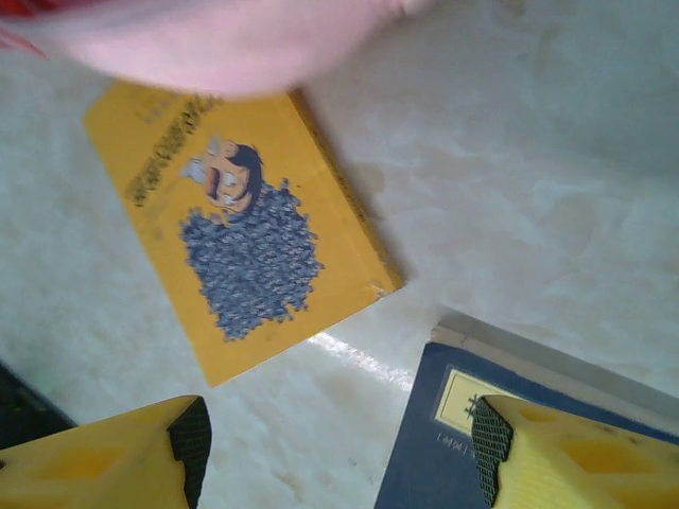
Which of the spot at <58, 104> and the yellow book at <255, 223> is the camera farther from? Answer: That's the spot at <58, 104>.
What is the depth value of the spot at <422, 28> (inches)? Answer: Somewhere near 7.8in.
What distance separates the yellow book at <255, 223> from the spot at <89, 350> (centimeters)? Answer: Somewhere around 22.2cm.
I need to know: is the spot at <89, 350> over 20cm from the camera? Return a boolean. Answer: true
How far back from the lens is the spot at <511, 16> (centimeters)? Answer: 18.0cm, roughly.
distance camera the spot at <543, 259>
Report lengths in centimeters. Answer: Roughly 18.6cm.
